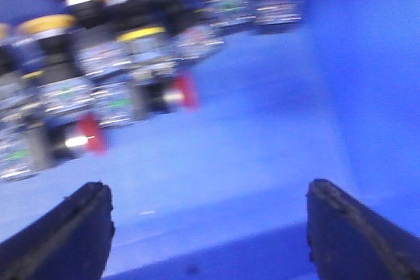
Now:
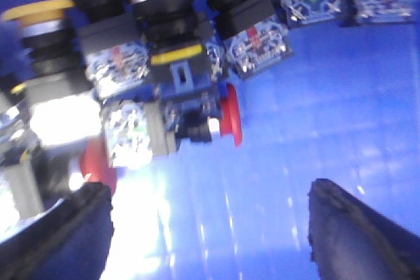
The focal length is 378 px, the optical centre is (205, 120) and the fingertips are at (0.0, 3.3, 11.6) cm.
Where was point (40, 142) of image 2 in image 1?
[47, 115]
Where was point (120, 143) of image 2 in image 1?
[108, 112]
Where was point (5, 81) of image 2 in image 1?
[22, 69]
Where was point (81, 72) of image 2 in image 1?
[79, 62]
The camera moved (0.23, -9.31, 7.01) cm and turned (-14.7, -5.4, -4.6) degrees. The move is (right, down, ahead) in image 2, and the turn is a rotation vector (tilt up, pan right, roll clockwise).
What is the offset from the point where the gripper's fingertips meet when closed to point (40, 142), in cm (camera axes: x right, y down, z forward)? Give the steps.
Same point in image 1: (47, 115)
Lens distortion: small
With the camera's turn undone = (47, 115) rotated by (14.7, 5.4, 4.6) degrees = (87, 6)
Disparity in y = 6 − 142 = -136 px
Pixels from centre = 6 − 120 = -114 px
Depth = (focal length × move down − pixels from centre × move ahead) / disparity = (378 × (-9.31) − (-114) × 7.01) / (-136) = (-3519.18 − (-799.14)) / (-136) = -2720.04 / (-136) = 20.0 cm
Right of the camera = (x − centre x) × depth / focal length = (40 − 205) × 20.0 / 378 = -8.7 cm
Down from the camera = (y − centre y) × depth / focal length = (142 − 120) × 20.0 / 378 = 1.2 cm
Offset = (right, down, depth) − fingertips = (-8.7, 1.2, 20.0) − (0.0, 3.3, 11.6) = (-8.7, -2.1, 8.4) cm
Between the fingers? no
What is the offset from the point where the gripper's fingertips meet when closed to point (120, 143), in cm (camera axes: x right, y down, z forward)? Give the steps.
Same point in image 1: (108, 112)
Lens distortion: small
With the camera's turn undone = (108, 112) rotated by (14.7, 5.4, 4.6) degrees = (147, 7)
Disparity in y = 7 − 143 = -136 px
Pixels from centre = 7 − 120 = -113 px
Depth = (focal length × move down − pixels from centre × move ahead) / disparity = (378 × (-9.31) − (-113) × 7.01) / (-136) = (-3519.18 − (-792.13)) / (-136) = -2727.05 / (-136) = 20.1 cm
Right of the camera = (x − centre x) × depth / focal length = (120 − 205) × 20.1 / 378 = -4.5 cm
Down from the camera = (y − centre y) × depth / focal length = (143 − 120) × 20.1 / 378 = 1.2 cm
Offset = (right, down, depth) − fingertips = (-4.5, 1.2, 20.1) − (0.0, 3.3, 11.6) = (-4.5, -2.1, 8.5) cm
Between the fingers? no
